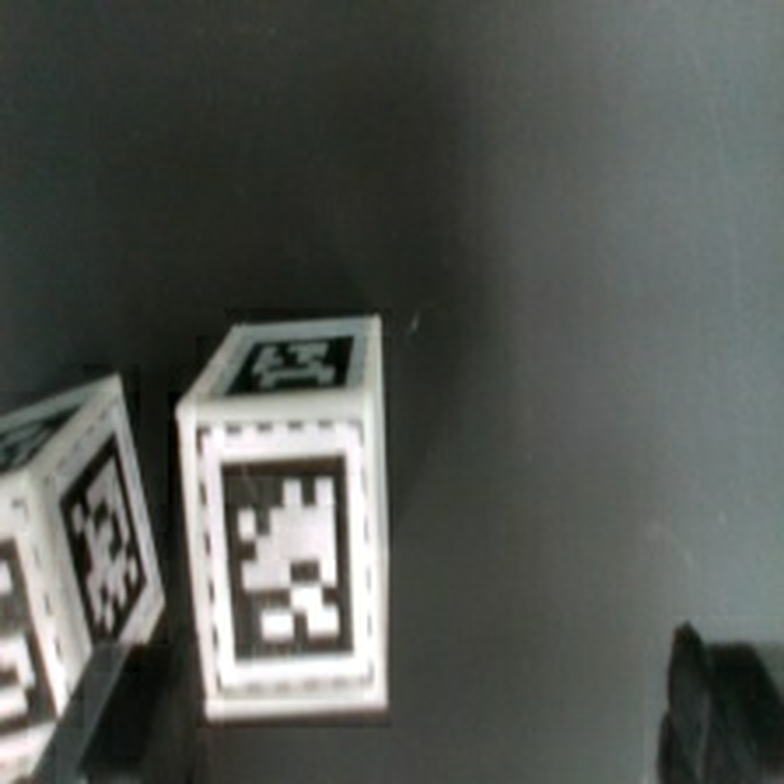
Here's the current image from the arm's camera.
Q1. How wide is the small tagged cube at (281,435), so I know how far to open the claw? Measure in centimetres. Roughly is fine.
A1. Approx. 3 cm.

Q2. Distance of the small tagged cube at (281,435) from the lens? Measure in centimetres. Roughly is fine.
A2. Approx. 9 cm.

